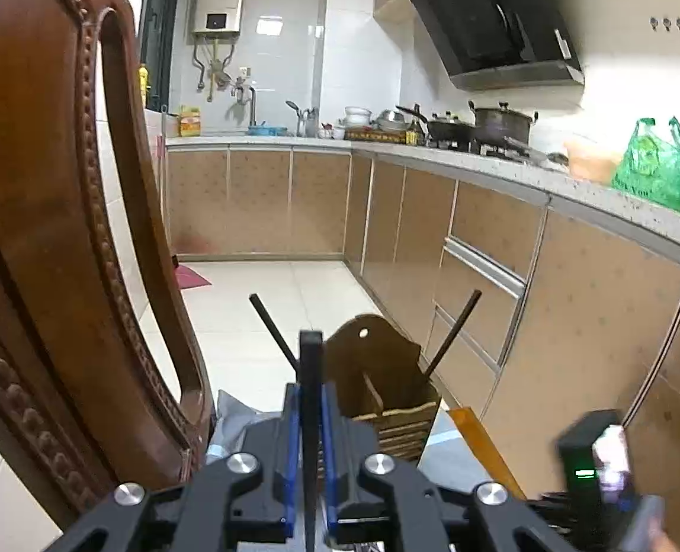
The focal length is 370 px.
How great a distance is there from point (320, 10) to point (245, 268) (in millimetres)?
1894

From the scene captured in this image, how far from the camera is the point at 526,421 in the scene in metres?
0.781

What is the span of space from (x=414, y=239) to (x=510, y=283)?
0.592 m

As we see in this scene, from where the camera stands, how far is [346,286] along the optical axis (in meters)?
2.052

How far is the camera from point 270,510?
6.3 cm

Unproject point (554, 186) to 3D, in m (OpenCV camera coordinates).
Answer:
(0.476, -0.203, 0.690)

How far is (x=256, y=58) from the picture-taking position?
7.207ft

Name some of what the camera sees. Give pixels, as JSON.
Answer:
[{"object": "wooden utensil holder", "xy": [388, 398]}]

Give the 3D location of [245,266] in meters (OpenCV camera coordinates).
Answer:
(-0.580, -0.064, 2.201)

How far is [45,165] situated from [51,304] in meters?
0.083

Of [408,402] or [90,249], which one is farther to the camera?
[408,402]

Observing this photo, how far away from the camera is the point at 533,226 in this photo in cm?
78.8

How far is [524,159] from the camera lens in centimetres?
120.4

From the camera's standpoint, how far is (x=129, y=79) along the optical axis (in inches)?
10.65

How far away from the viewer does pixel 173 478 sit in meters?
0.253

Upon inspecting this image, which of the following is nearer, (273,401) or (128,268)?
(273,401)

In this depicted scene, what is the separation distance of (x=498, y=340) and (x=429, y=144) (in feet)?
3.702

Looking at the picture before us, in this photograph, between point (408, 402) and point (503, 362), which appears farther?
point (503, 362)
